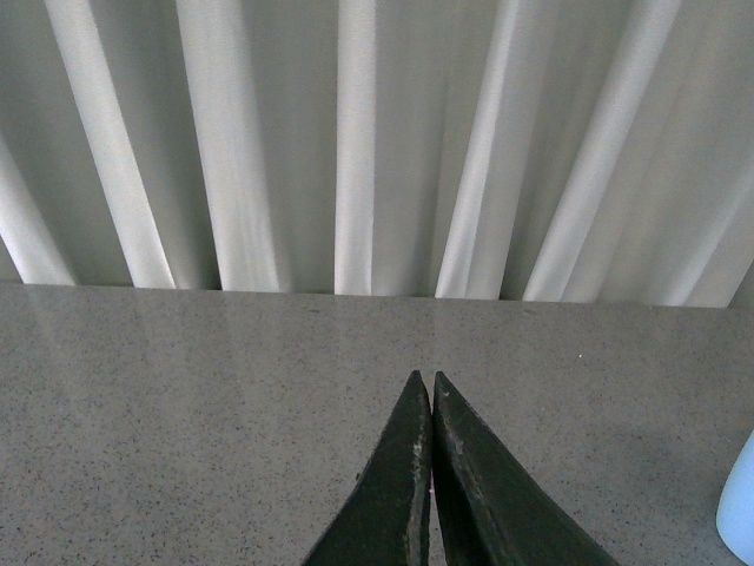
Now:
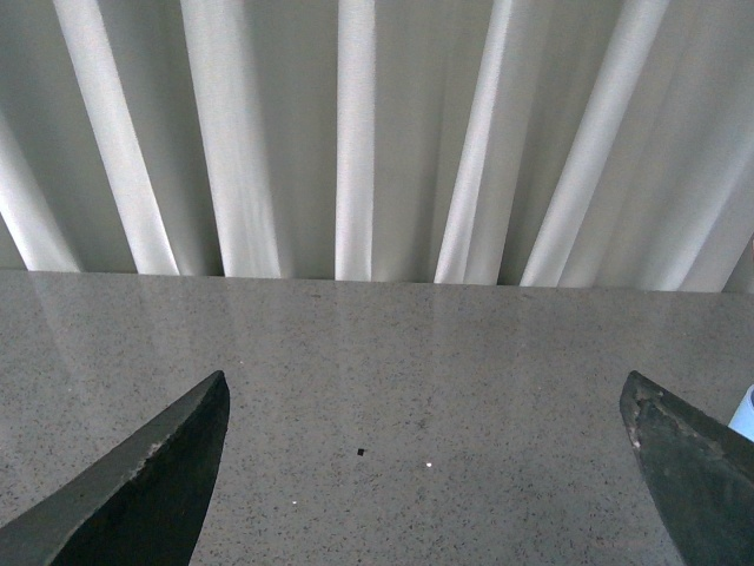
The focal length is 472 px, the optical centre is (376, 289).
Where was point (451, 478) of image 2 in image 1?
hidden
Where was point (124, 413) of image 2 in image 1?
[116, 435]
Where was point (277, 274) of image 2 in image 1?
[275, 288]
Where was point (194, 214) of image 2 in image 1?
[191, 226]
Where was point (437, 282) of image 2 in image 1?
[438, 297]
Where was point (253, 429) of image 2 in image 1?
[249, 453]
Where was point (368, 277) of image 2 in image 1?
[368, 292]
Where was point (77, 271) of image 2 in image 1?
[71, 285]
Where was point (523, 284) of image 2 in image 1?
[526, 299]
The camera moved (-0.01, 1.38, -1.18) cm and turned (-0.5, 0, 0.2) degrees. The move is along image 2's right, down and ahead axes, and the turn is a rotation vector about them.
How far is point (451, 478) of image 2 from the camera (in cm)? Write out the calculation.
In image 1: hidden, so can't triangulate
Estimated depth: about 38.6 cm
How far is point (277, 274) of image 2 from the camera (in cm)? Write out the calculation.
In image 1: (275, 288)
Lens distortion: small
With the camera's turn undone = (275, 288) rotated by (0.5, 0, -0.2) degrees = (275, 284)
Parallax in y = 284 - 274 = 10 px
Pixels from centre = 284 - 289 = -5 px
Depth = (focal length * move down - pixels from centre * move ahead) / parallax = (472 * 1.38 - (-5) * (-1.18)) / 10 = (651.36 - 5.9) / 10 = 645.46 / 10 = 64.5 cm
